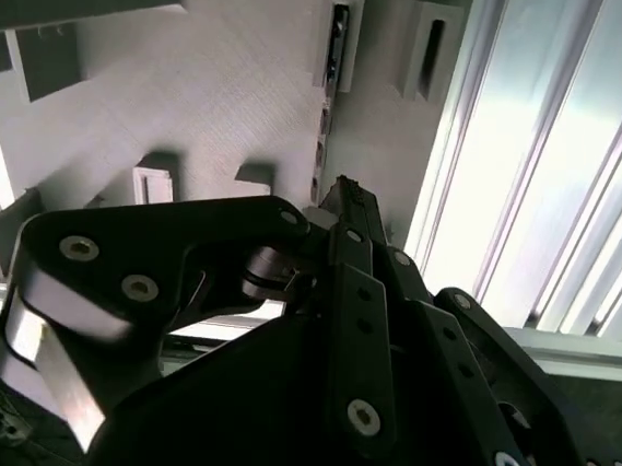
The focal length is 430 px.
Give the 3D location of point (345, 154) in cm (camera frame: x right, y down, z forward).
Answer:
(1.7, -3.7, 20.7)

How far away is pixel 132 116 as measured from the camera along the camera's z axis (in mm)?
201

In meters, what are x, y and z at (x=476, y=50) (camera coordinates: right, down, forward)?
(0.071, -0.078, 0.184)

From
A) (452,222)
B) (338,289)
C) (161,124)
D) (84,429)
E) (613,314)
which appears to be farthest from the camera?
(613,314)

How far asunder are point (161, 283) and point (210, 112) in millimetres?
138

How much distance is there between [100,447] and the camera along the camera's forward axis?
0.055 metres

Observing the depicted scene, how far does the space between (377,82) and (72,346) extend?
159mm

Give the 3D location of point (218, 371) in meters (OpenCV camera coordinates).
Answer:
(-0.015, 0.023, 0.071)

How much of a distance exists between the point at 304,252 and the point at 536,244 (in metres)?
0.172

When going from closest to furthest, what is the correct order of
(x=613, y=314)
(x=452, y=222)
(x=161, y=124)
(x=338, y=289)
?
1. (x=338, y=289)
2. (x=161, y=124)
3. (x=452, y=222)
4. (x=613, y=314)

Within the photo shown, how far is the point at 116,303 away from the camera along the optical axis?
2.79 inches

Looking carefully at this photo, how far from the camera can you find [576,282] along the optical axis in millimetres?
246

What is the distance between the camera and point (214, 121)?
201 millimetres

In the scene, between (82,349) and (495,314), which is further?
(495,314)

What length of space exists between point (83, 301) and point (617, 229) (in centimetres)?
25.5

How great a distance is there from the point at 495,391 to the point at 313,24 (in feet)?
0.495

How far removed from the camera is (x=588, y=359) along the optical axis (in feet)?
0.904

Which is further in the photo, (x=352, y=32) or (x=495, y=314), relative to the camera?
(x=495, y=314)

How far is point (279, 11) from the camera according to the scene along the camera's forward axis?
176mm

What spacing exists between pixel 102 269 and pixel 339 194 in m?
0.092

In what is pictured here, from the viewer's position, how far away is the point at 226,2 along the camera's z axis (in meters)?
0.175

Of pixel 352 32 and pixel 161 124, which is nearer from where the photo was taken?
pixel 352 32

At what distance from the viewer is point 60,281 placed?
2.76 inches
